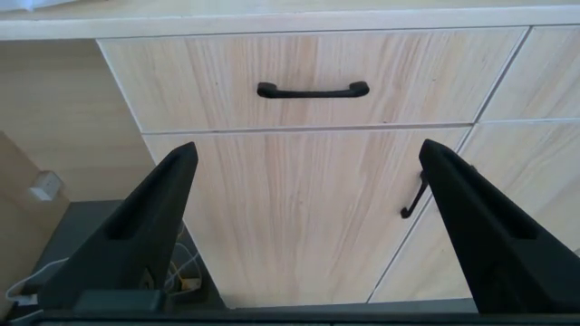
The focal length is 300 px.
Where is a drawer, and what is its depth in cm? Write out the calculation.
Location: (313, 109)
Edges: (122, 86), (499, 73)
Size in pixels = √((499 − 122)² + (86 − 73)²) = 377 px
True size ≈ 43.4 cm
Distance from the camera = focal length × true size / size in pixels = 300 × 43.4 / 377 = 34.5 cm
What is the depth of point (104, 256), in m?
0.070
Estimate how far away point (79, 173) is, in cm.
112.4
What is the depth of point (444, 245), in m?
0.748
